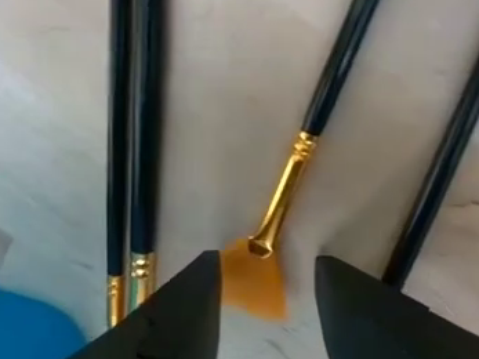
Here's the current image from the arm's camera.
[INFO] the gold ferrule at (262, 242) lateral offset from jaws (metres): left: 0.002
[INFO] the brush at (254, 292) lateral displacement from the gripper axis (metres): left: 0.004
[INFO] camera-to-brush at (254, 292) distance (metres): 0.112
